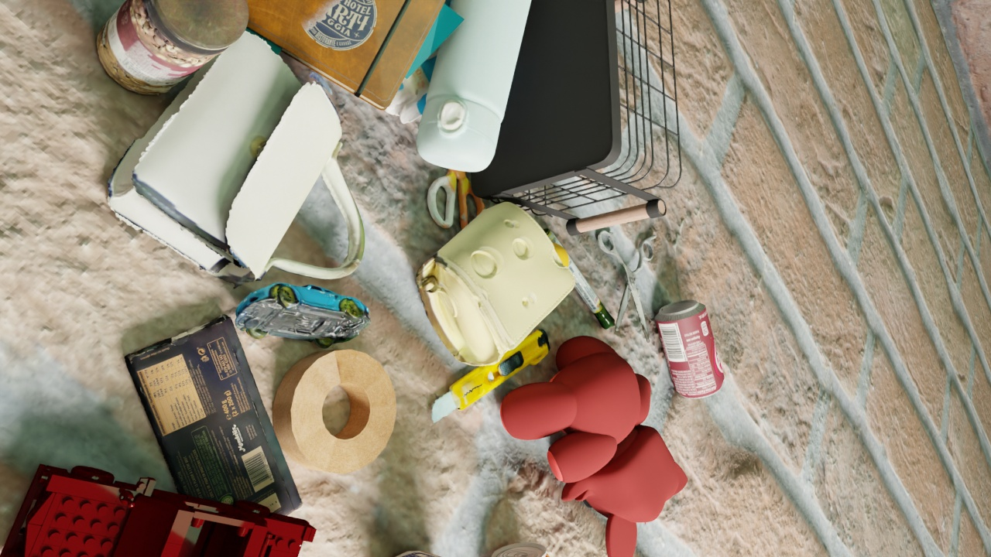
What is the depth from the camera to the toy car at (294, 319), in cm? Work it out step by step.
Edge pixels: (238, 304), (368, 322)
Actual size parallel to the image plane ≈ 9.7 cm
Size in the image = √((368 - 238)² + (322 - 304)²) = 131 px
Focal length ≈ 710 px
Distance from the camera = focal length · actual size / size in the image = 710 · 9.7 / 131 = 52.6 cm
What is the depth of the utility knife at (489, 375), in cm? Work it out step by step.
Edge pixels: (431, 413), (547, 339)
Actual size parallel to the image plane ≈ 13.3 cm
Size in the image = √((547 - 431)² + (413 - 339)²) = 138 px
Distance from the camera = focal length · actual size / size in the image = 710 · 13.3 / 138 = 68.4 cm
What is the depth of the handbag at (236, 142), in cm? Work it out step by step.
Edge pixels: (166, 108), (360, 264)
Actual size parallel to the image plane ≈ 17.8 cm
Size in the image = √((360 - 166)² + (264 - 108)²) = 249 px
Distance from the camera = focal length · actual size / size in the image = 710 · 17.8 / 249 = 50.8 cm
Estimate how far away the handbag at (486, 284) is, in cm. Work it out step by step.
Edge pixels: (438, 335), (548, 234)
Actual size parallel to the image plane ≈ 13.6 cm
Size in the image = √((548 - 438)² + (335 - 234)²) = 149 px
Distance from the camera = focal length · actual size / size in the image = 710 · 13.6 / 149 = 64.8 cm
